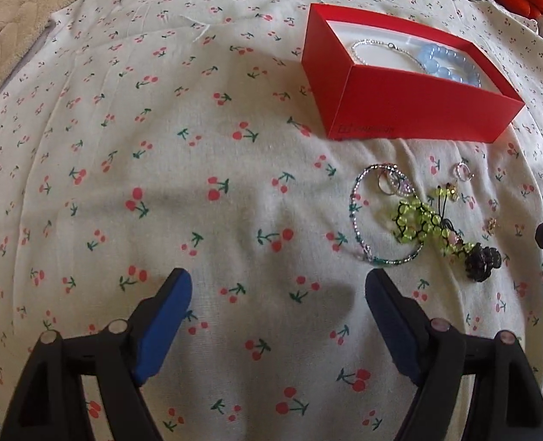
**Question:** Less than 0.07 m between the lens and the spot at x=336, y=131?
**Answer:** No.

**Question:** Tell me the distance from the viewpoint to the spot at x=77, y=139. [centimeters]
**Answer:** 15.3

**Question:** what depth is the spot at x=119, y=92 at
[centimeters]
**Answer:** 16.6

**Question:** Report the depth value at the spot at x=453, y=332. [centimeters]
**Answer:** 6.5

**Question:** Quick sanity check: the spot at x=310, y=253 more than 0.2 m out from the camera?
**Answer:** No.

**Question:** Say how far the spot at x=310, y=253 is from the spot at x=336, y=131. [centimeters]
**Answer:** 7.8

